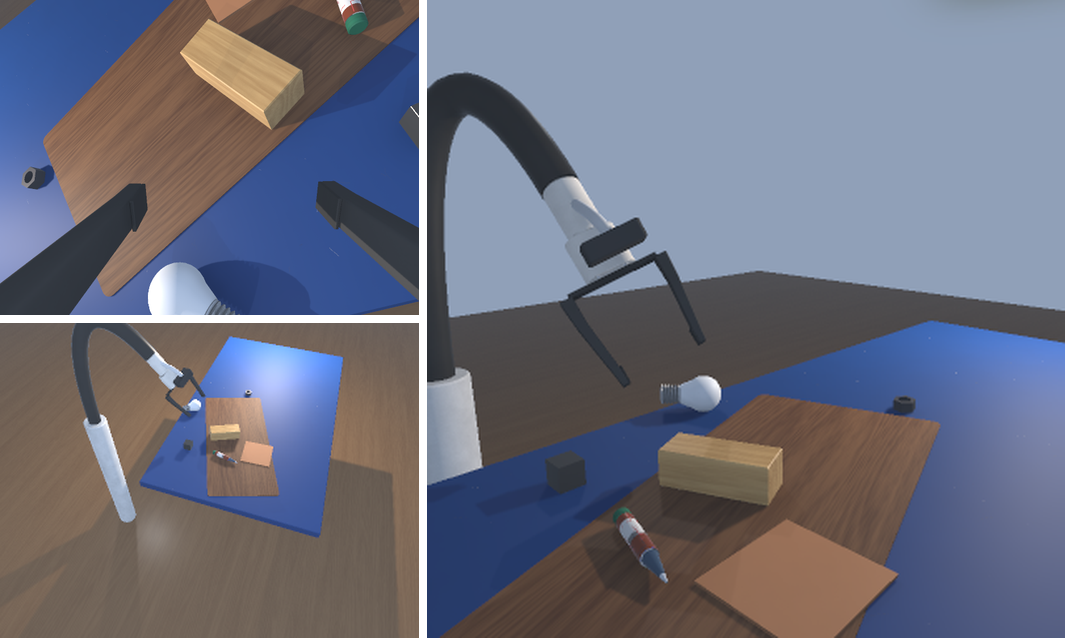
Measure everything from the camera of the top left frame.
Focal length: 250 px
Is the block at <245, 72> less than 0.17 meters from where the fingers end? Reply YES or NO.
YES
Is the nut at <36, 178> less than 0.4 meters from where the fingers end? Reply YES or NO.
YES
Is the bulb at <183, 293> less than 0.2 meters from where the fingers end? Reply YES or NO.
YES
